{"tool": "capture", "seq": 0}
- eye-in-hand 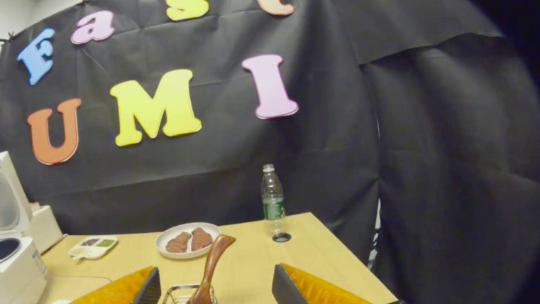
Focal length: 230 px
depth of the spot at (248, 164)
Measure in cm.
approximately 82.5 cm
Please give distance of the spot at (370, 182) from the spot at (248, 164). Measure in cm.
approximately 54.7 cm
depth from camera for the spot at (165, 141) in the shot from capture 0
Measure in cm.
approximately 77.2 cm
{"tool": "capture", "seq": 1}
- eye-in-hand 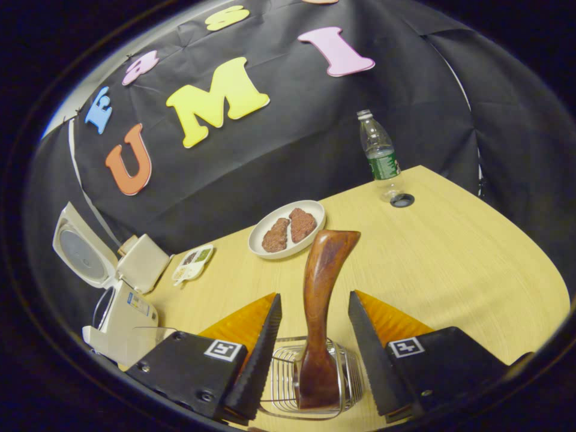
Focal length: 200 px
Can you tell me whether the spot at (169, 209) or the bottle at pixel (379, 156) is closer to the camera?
the bottle at pixel (379, 156)
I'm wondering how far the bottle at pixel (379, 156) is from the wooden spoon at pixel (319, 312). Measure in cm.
approximately 32.0 cm
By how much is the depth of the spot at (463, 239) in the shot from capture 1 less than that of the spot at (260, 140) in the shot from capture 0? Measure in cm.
64.4 cm
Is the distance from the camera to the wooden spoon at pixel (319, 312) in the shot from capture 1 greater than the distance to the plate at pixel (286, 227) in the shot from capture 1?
no
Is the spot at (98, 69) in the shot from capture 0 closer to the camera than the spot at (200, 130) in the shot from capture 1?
no
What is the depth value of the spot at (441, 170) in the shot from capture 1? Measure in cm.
approximately 53.7 cm
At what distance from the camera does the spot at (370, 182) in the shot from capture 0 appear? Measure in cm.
approximately 92.7 cm
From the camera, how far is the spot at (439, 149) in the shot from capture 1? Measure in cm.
approximately 49.6 cm
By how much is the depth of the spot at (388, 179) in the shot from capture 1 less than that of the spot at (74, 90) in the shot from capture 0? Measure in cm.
33.9 cm
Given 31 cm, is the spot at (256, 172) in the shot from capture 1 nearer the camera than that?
no
